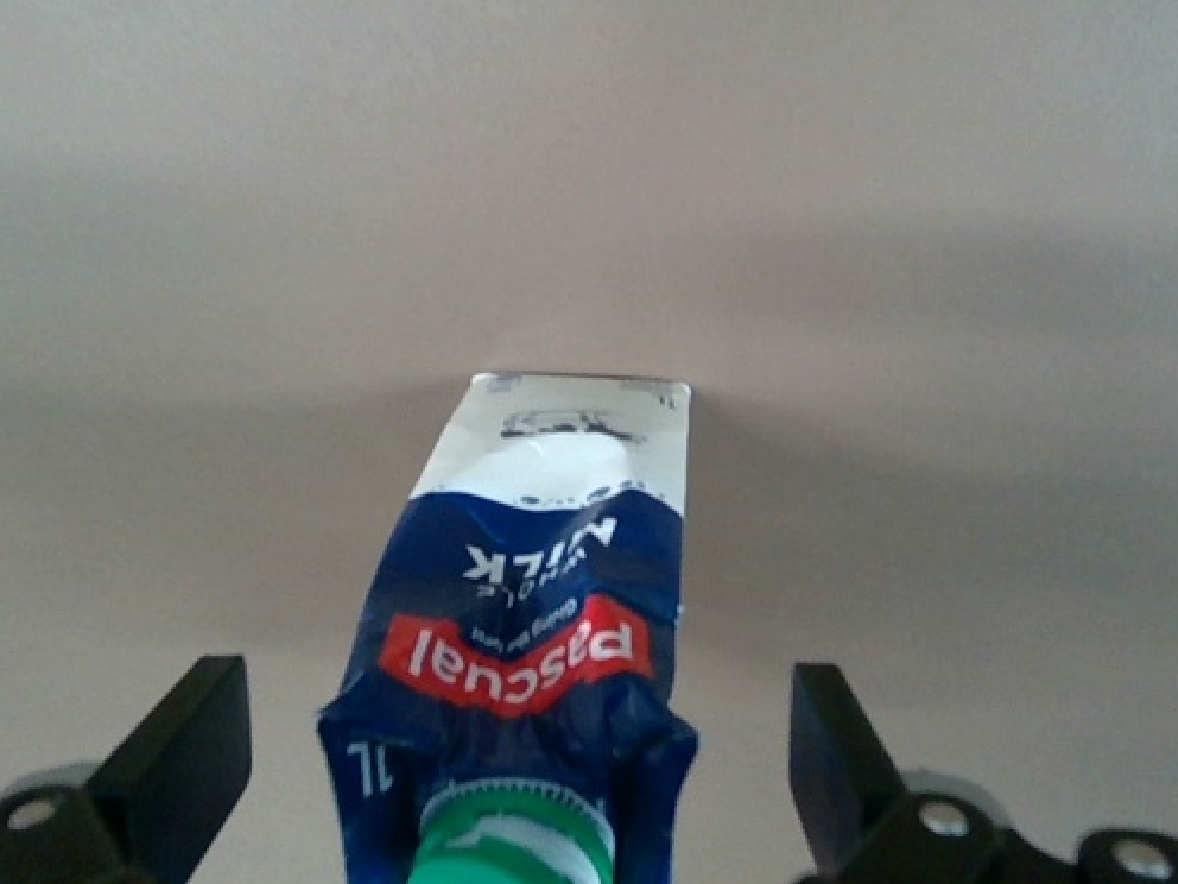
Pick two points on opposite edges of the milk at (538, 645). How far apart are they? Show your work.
Actual span ≈ 5.9 cm
Opposite edges: (355, 645), (675, 645)
Span in the image = 675 − 355 = 320 px
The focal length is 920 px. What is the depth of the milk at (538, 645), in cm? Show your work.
Distance = focal length × actual span / span in the image = 920 × 5.9 / 320 = 17.0 cm
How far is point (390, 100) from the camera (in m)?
0.299
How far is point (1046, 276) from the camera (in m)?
0.300
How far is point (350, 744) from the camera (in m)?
0.143
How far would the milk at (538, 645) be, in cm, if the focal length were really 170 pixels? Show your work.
Distance = focal length × actual span / span in the image = 170 × 5.9 / 320 = 3.1 cm
